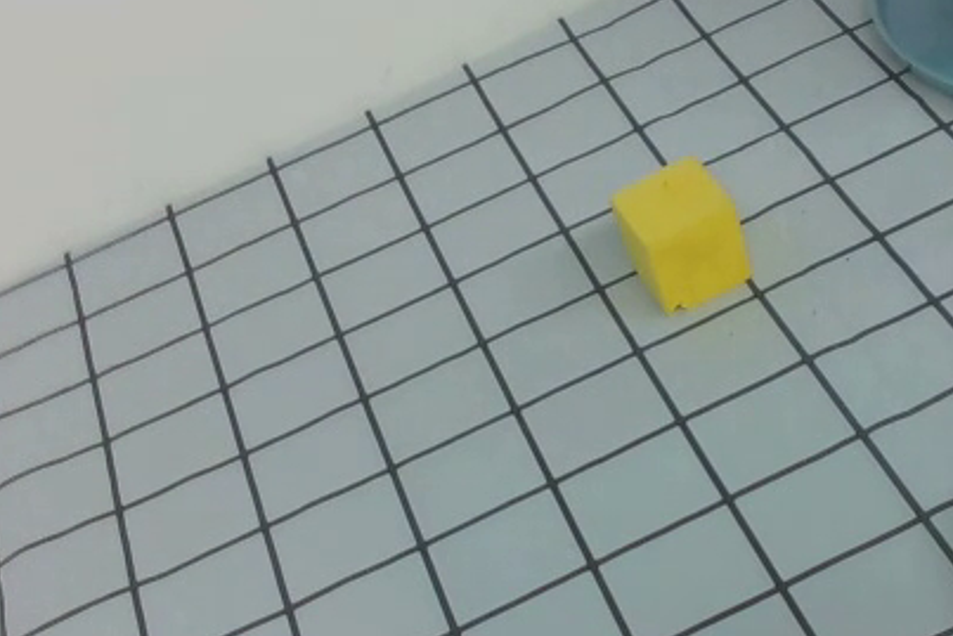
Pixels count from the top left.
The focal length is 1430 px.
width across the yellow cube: 1.5 inches
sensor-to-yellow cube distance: 19.3 inches
